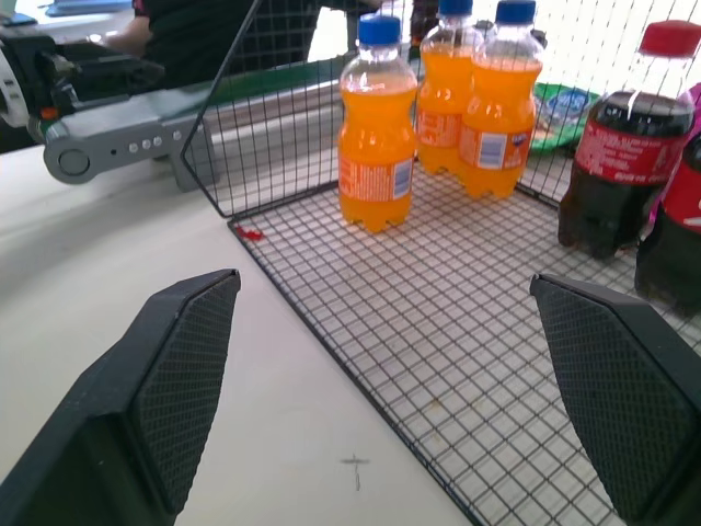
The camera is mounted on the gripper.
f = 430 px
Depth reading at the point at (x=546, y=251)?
35.1 centimetres

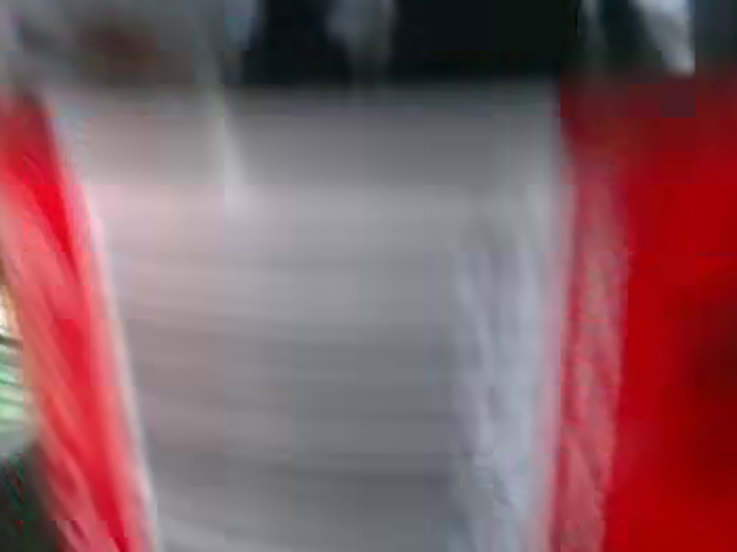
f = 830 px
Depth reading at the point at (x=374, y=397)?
5.1 centimetres

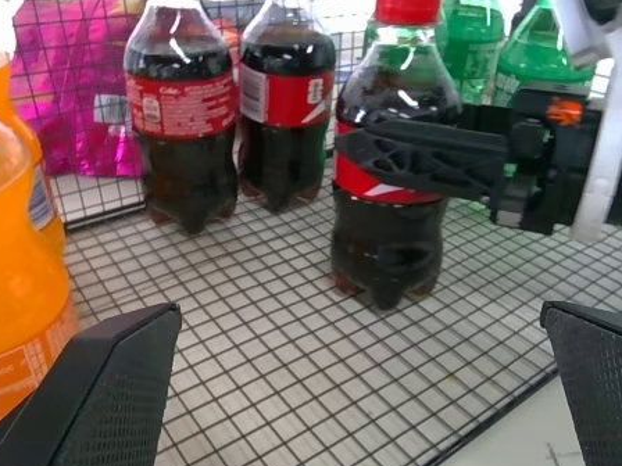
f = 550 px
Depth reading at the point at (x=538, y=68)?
34.1 centimetres

